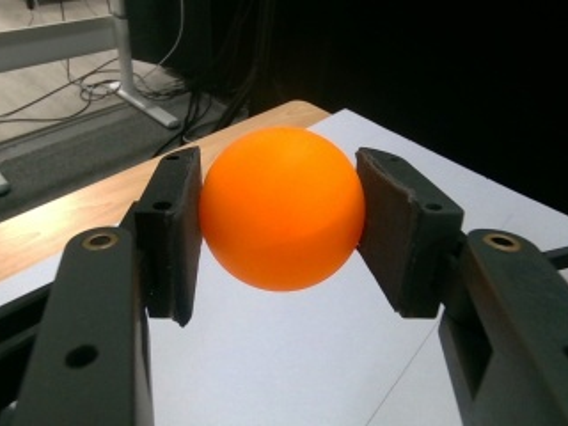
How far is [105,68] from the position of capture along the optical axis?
229.4cm

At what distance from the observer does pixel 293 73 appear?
5.510ft

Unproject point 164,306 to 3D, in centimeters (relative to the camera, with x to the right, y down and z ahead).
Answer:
(-2.7, 2.1, 8.4)

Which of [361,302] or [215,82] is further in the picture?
[215,82]

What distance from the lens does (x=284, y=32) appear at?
160.1 cm

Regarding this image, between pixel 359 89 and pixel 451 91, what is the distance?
382 mm

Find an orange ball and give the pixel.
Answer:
[283, 208]

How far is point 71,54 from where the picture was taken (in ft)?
5.532

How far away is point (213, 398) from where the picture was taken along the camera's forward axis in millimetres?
287

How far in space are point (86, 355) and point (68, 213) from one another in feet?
1.458

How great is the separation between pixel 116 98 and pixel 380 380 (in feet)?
6.973

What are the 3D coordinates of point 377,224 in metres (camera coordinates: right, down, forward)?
(0.023, 0.003, 0.099)

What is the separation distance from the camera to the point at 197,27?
181.1 centimetres

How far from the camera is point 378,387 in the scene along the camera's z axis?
1.037 ft

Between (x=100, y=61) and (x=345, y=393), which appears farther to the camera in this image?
(x=100, y=61)

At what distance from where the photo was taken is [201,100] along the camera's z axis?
214.1cm

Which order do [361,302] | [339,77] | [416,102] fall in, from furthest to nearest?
[339,77] → [416,102] → [361,302]

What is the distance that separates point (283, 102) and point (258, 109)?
11.9 cm
